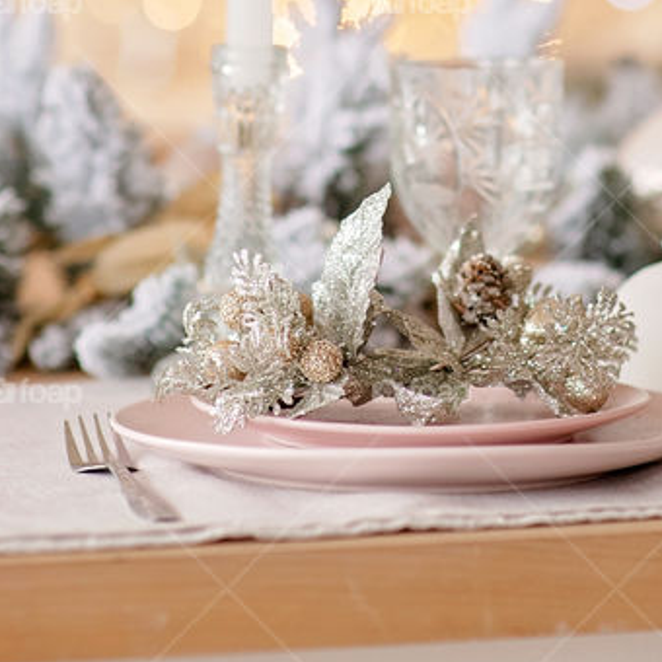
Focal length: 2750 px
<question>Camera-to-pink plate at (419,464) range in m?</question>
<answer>1.17</answer>
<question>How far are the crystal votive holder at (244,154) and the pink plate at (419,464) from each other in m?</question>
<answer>0.23</answer>
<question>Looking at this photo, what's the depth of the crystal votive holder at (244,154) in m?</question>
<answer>1.34</answer>
